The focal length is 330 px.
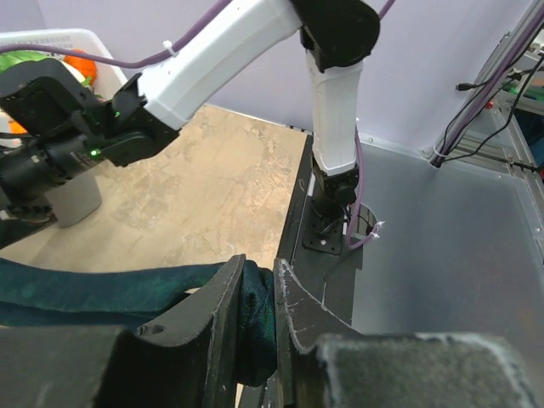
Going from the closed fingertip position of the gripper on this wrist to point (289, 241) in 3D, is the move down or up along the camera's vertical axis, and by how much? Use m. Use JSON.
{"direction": "down", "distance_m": 0.040}

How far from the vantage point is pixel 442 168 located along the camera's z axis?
0.823 m

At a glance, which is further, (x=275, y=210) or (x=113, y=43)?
(x=113, y=43)

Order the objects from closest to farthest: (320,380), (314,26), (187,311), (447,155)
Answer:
(320,380) → (187,311) → (314,26) → (447,155)

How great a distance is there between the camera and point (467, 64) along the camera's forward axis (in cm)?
67.1

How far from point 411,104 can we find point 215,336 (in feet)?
2.654

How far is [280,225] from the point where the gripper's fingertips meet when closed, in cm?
48.4

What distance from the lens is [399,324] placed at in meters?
0.539

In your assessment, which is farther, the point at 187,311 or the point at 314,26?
the point at 314,26

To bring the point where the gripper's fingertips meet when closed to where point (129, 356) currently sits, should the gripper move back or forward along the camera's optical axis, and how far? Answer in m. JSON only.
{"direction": "back", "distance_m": 0.111}

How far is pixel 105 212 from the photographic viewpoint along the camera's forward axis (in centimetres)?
57.8

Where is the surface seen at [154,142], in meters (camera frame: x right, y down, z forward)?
(-0.137, -0.072, 0.369)

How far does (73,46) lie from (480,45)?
874 mm

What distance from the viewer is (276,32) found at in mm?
329

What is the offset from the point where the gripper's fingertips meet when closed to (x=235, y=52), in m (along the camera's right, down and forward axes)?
(-0.035, -0.180, 0.185)

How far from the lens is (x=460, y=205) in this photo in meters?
0.749

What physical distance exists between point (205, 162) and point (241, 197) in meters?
0.117

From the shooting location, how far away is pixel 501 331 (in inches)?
22.26

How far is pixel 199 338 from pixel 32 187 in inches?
15.73

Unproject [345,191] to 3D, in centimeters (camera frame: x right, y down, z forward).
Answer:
(11.2, -2.5, 54.8)

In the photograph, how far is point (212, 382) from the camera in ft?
0.230

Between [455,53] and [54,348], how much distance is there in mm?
803

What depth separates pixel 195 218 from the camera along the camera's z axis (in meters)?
0.604

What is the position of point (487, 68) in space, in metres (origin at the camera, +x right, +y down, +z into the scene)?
(0.421, -0.277, 0.657)

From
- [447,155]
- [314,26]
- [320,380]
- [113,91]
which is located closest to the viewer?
[320,380]

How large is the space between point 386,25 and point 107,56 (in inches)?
23.15

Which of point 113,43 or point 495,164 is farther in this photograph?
point 495,164
